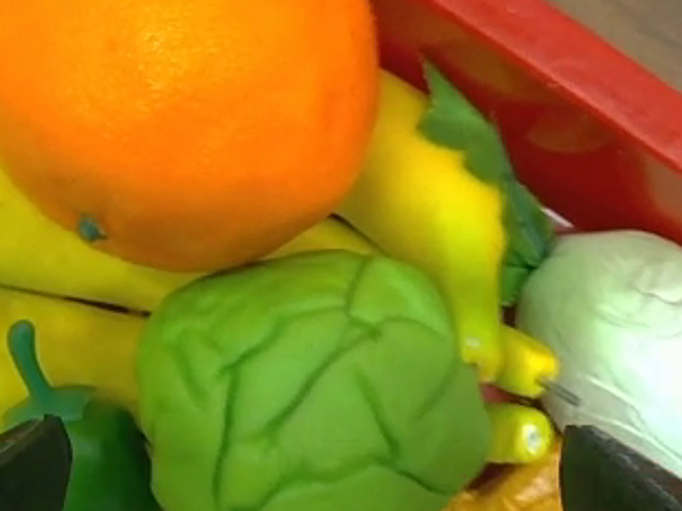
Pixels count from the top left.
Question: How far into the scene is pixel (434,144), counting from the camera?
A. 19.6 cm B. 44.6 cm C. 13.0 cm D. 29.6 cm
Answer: A

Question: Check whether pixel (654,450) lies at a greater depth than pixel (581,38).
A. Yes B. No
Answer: A

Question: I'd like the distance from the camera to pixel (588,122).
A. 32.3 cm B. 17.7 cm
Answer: B

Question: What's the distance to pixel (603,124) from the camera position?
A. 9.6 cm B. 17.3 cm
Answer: B

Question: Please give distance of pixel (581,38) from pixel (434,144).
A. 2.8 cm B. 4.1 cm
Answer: B

